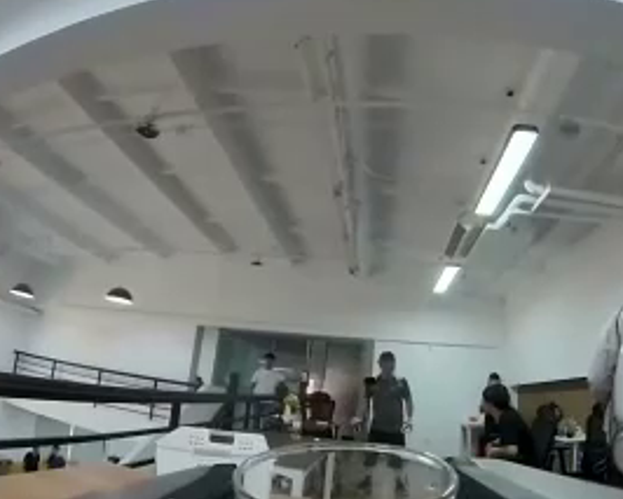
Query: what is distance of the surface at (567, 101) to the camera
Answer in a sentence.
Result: Looking through the camera, the surface at (567, 101) is about 2.32 meters away.
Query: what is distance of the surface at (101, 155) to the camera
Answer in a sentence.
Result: Looking through the camera, the surface at (101, 155) is about 4.54 meters away.
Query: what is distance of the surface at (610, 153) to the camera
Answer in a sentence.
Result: Looking through the camera, the surface at (610, 153) is about 2.57 meters away.
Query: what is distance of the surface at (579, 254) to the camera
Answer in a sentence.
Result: Looking through the camera, the surface at (579, 254) is about 3.78 meters away.
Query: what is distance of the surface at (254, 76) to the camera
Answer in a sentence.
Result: Looking through the camera, the surface at (254, 76) is about 3.08 meters away.
